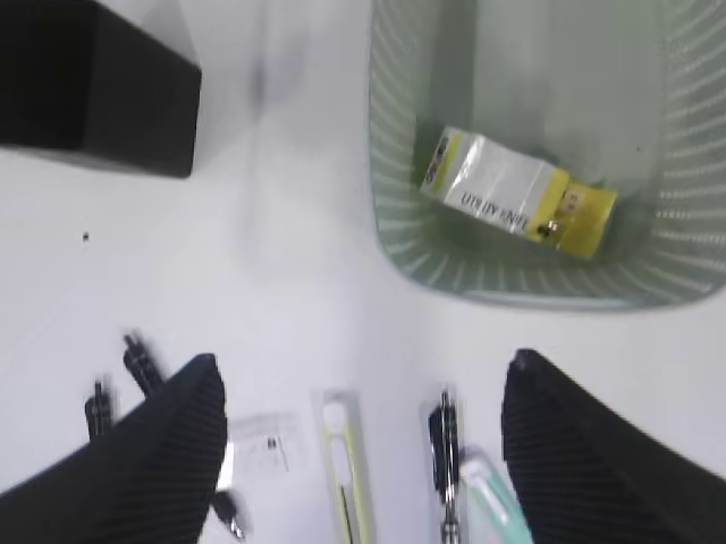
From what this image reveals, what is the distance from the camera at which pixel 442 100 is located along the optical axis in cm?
31.7

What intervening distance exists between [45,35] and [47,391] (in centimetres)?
22.8

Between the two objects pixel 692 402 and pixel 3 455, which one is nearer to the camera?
pixel 692 402

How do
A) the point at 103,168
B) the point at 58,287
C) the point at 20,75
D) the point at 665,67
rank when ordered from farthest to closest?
1. the point at 58,287
2. the point at 103,168
3. the point at 665,67
4. the point at 20,75

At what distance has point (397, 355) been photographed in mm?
323

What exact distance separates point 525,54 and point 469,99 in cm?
3.8

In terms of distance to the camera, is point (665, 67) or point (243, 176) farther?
point (243, 176)

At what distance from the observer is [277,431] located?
328mm

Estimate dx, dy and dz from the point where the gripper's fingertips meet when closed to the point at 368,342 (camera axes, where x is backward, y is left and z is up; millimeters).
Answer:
(-205, -3, -29)

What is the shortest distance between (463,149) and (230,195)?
0.473ft

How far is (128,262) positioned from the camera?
14.00 inches

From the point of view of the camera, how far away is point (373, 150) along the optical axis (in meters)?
0.239

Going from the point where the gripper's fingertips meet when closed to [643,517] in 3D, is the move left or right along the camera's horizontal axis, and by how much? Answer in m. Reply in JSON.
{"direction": "right", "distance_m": 0.033}

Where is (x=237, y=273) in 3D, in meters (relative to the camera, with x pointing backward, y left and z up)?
(-0.342, 0.078, -0.014)

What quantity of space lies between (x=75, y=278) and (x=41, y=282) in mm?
25

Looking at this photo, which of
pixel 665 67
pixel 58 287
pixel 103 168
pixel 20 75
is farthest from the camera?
pixel 58 287

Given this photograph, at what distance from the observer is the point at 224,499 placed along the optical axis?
33.4 centimetres

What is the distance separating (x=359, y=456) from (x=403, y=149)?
17.9 cm

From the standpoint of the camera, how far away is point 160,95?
0.307 meters

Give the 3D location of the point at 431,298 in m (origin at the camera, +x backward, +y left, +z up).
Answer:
(-0.319, -0.038, -0.027)

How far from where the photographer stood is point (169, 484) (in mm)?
89

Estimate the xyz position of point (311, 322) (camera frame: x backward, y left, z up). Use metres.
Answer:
(-0.332, 0.032, -0.043)

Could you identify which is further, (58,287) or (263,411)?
(58,287)

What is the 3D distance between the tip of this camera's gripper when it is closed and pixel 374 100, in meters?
0.152

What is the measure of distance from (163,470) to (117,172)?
0.306 metres

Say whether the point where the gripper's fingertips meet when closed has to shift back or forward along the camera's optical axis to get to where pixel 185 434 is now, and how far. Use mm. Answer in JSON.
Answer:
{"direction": "back", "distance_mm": 26}

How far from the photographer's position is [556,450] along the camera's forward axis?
3.59 inches
